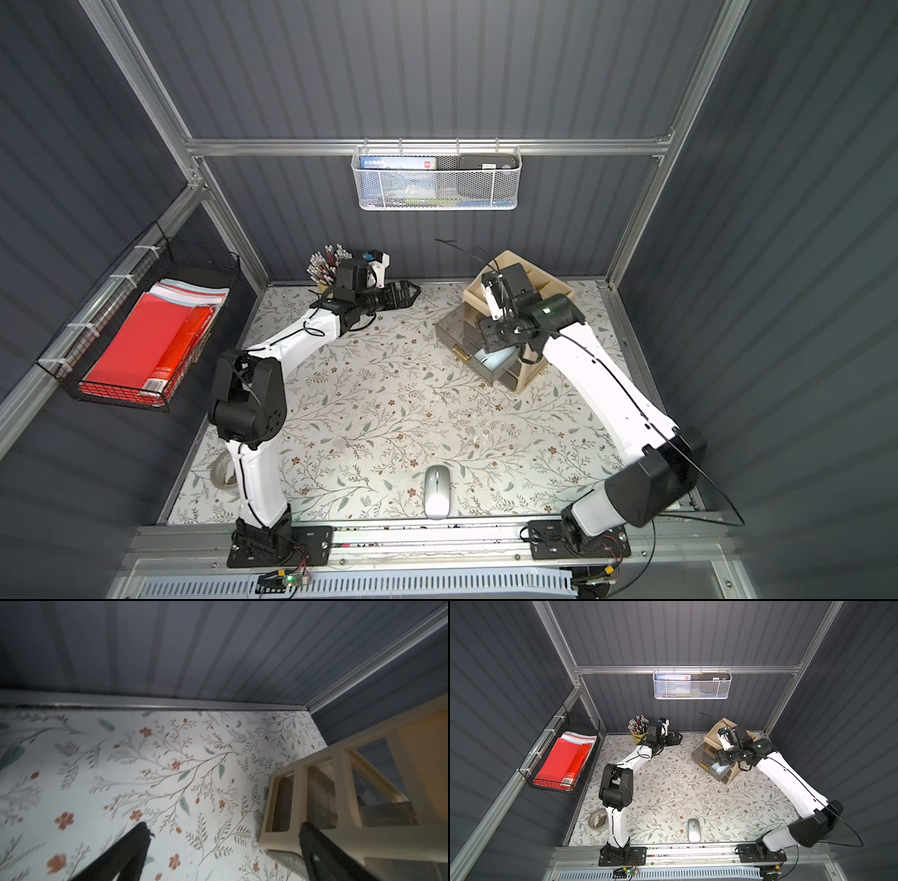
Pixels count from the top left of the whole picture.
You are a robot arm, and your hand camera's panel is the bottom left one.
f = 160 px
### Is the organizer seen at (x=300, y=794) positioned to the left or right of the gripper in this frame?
right

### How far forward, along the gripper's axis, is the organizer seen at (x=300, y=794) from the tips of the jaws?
~136 mm

